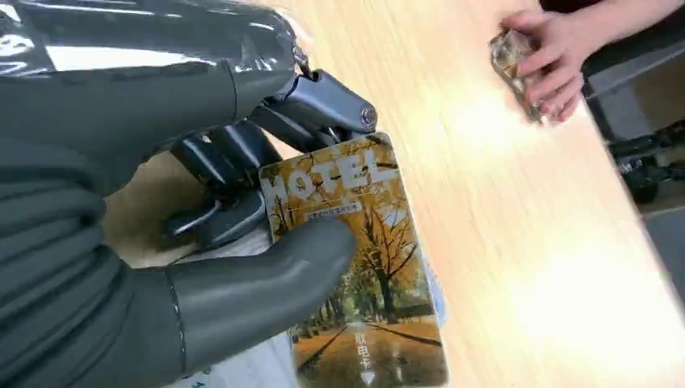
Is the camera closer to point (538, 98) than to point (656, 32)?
yes
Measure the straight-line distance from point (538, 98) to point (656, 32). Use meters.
0.468
